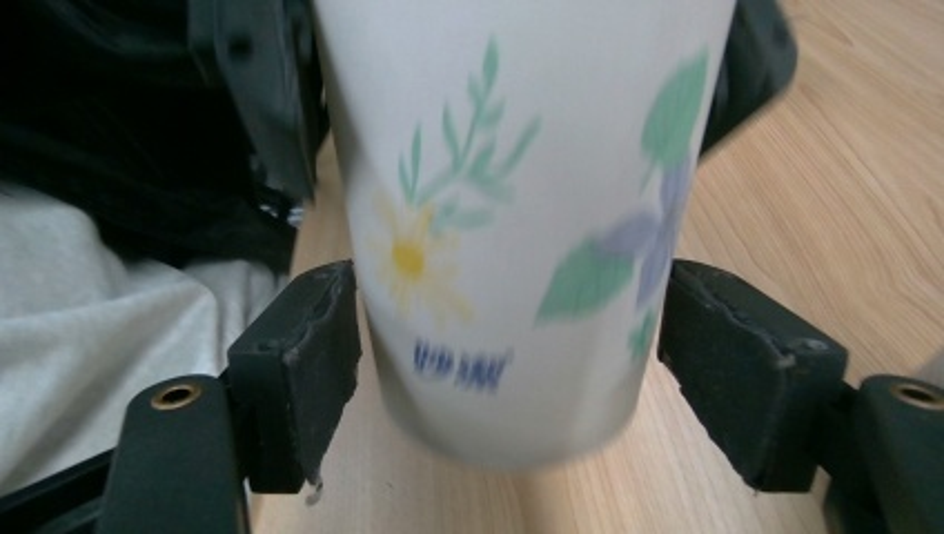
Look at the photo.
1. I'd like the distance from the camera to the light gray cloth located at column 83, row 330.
7.9 in
